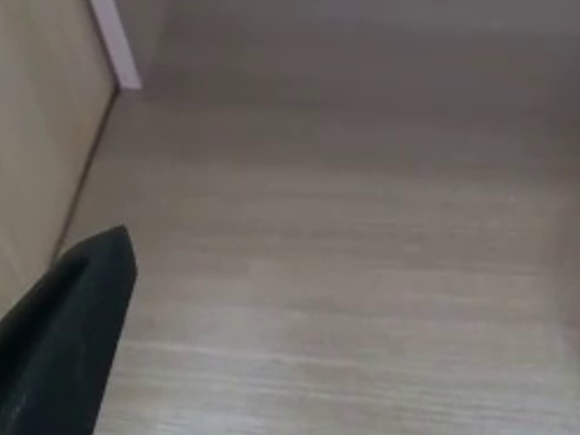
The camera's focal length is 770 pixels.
Q1. Range to the spot at pixel (412, 270) (cm)?
A1. 44.1

Q2. The spot at pixel (529, 328) and the spot at pixel (440, 176): which is further from the camera?
A2. spot at pixel (440, 176)

Q3. Depth reading at the spot at pixel (468, 134) (cm)?
A3. 50.0

Q4. What's the range from the camera to the spot at pixel (155, 57) (cm)?
A4. 55.4

Q5. What distance separates the spot at pixel (532, 433) from the camera (cm)?
A5. 37.9

